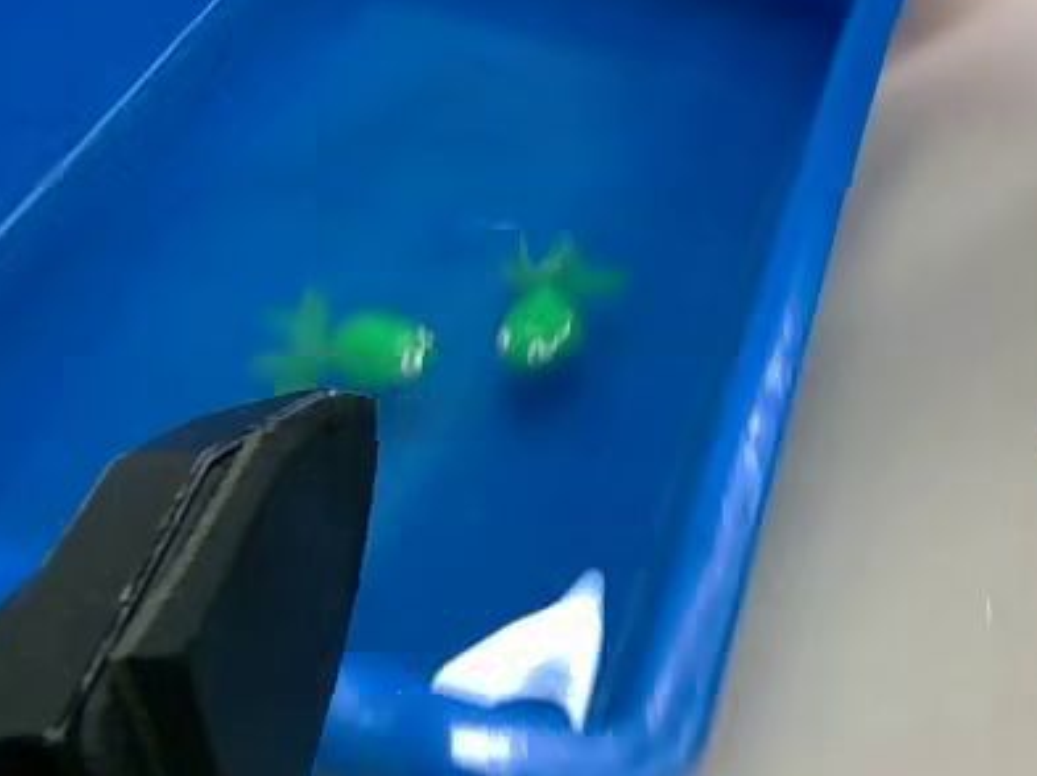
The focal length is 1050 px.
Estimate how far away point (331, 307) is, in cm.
23.4
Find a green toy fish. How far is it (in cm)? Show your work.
Location: (381, 352)
Edges: (288, 341), (434, 341)
Apparent size = 434 - 288 = 146 px
True size ≈ 3.2 cm
Distance from the camera = focal length · true size / apparent size = 1050 · 3.2 / 146 = 23.0 cm
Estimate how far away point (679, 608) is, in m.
0.143
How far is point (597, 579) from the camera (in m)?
0.201
